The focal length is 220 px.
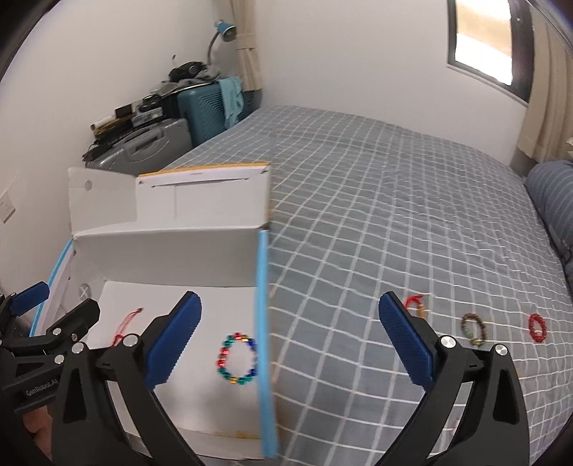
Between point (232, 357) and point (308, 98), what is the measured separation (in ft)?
3.88

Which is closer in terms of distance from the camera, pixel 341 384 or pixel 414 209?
pixel 341 384

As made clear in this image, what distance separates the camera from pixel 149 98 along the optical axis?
0.70 m

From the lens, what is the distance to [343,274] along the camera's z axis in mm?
352

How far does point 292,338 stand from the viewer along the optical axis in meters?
0.27

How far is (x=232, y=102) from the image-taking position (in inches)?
36.08

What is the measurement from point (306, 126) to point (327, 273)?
77.3cm

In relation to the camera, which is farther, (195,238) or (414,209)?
(414,209)

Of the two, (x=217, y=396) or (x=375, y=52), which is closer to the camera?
(x=217, y=396)

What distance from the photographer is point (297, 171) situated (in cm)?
64.4

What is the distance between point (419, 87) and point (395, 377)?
1.12 meters

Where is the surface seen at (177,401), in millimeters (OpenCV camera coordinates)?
(-146, 213, 190)

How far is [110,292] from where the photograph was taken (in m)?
0.29

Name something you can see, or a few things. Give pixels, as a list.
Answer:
- red cord bracelet (419, 304)
- brown bead bracelet (473, 329)
- striped pillow (551, 193)
- red bead bracelet (538, 328)

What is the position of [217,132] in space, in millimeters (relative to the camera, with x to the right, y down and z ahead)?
(-359, -483, 931)

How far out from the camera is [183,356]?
0.24 m

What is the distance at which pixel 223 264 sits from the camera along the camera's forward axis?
28.9 centimetres

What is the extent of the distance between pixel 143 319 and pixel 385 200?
58.4 cm
